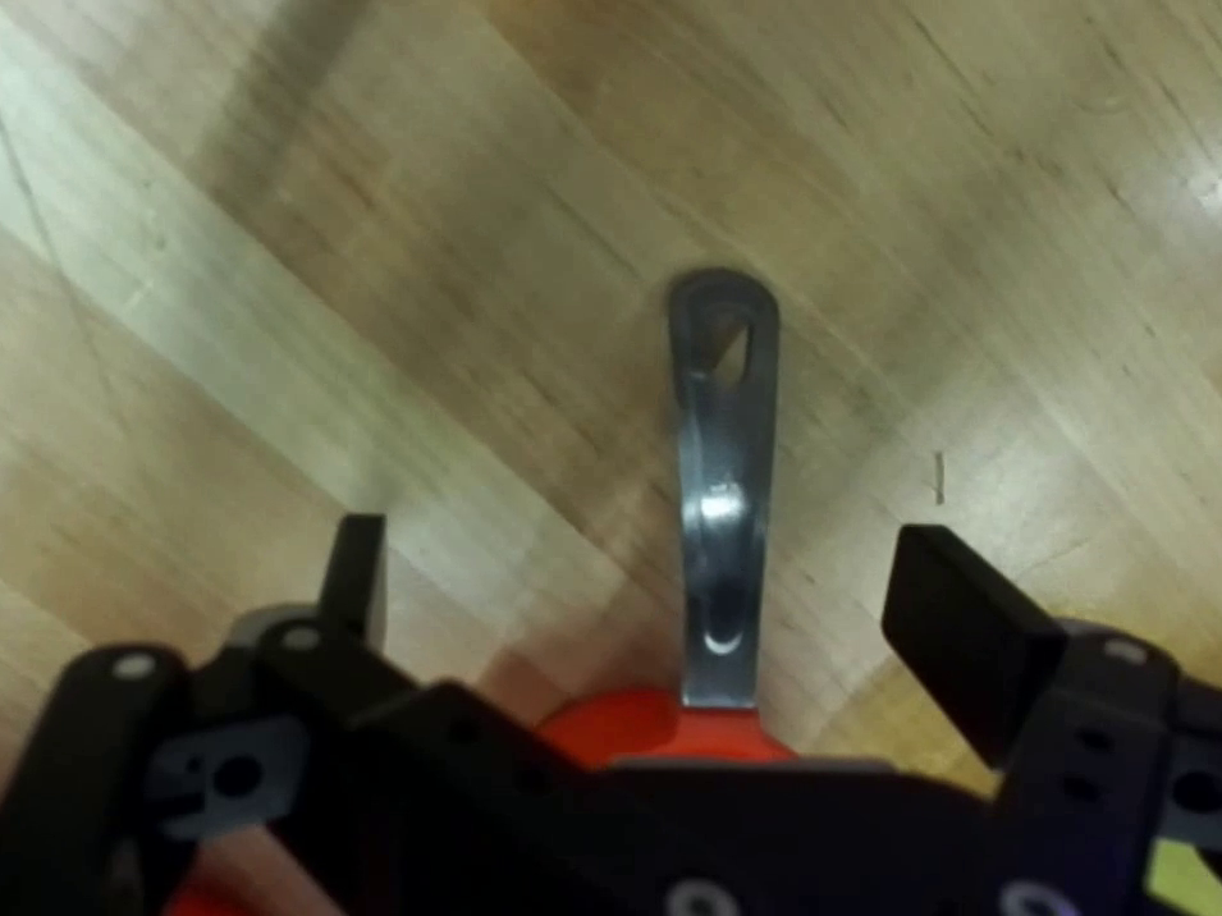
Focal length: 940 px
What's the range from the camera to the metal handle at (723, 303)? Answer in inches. 6.6in
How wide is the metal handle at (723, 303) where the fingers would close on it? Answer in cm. 1.5cm
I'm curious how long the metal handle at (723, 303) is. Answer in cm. 7.7cm
